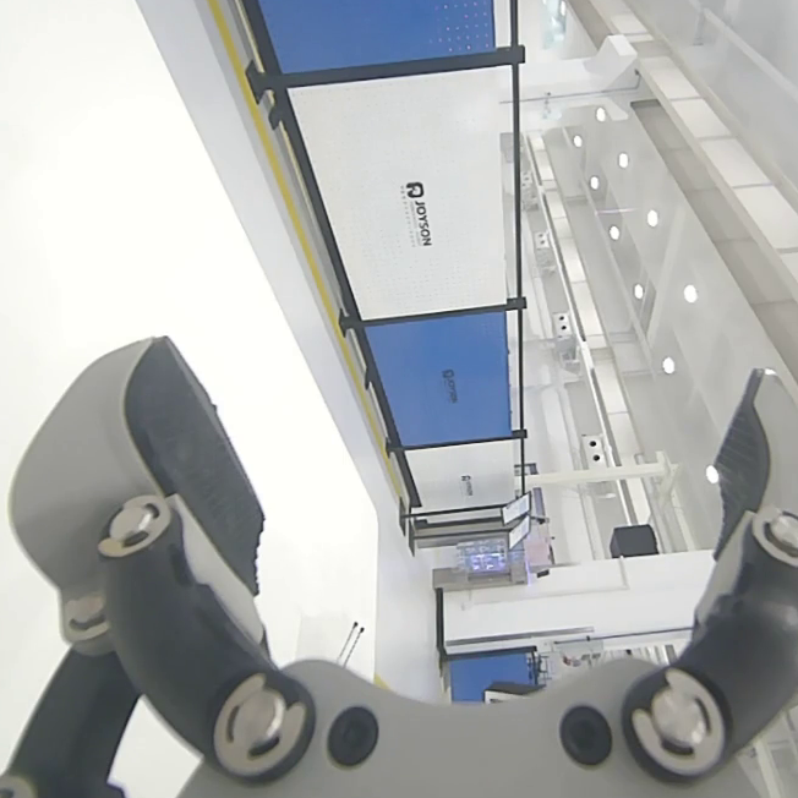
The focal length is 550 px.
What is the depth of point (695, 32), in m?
4.807
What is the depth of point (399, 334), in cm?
299.0
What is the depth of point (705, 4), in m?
4.554
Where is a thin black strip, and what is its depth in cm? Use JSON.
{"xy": [497, 58], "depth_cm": 208.4}
